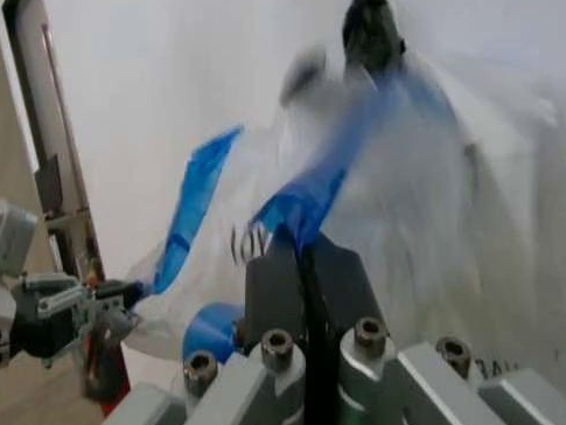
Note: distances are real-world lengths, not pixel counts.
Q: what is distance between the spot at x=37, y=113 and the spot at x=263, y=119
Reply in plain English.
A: Measured point to point, the spot at x=37, y=113 and the spot at x=263, y=119 are 4.017 m apart.
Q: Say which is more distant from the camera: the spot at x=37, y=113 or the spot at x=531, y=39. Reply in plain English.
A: Comparing the spot at x=531, y=39 and the spot at x=37, y=113, the more distant object is the spot at x=37, y=113.
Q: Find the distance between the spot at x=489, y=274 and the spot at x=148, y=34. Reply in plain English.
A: The spot at x=489, y=274 and the spot at x=148, y=34 sit about 0.612 m from each other.
